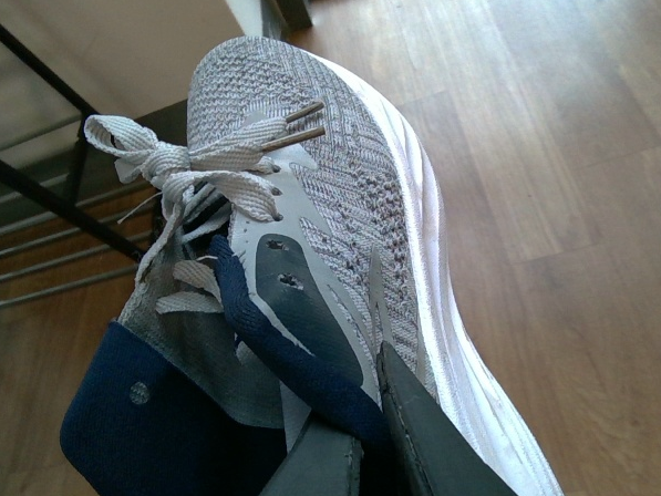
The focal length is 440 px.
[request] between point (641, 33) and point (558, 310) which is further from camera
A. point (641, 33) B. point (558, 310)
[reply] A
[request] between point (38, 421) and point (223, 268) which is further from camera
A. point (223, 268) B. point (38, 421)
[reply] B
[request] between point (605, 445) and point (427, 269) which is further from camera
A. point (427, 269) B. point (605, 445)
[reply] B
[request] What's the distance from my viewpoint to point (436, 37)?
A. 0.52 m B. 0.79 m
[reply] B
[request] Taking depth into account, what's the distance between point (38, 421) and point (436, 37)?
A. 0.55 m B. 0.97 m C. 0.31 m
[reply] B
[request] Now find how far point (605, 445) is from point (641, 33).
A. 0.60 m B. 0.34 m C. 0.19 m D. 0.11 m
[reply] A
